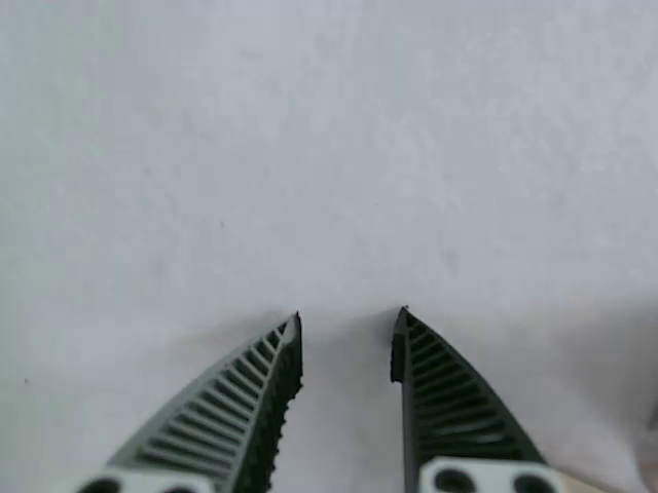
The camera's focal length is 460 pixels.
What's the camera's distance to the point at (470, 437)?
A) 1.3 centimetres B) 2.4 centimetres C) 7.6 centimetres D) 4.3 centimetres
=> C) 7.6 centimetres
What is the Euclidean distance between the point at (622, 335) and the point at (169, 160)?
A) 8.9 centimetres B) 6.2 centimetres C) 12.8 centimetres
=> C) 12.8 centimetres
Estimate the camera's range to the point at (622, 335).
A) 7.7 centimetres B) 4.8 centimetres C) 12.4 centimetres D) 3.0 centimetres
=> C) 12.4 centimetres
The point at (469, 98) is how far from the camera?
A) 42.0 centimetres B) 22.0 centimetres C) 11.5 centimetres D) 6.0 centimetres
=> C) 11.5 centimetres
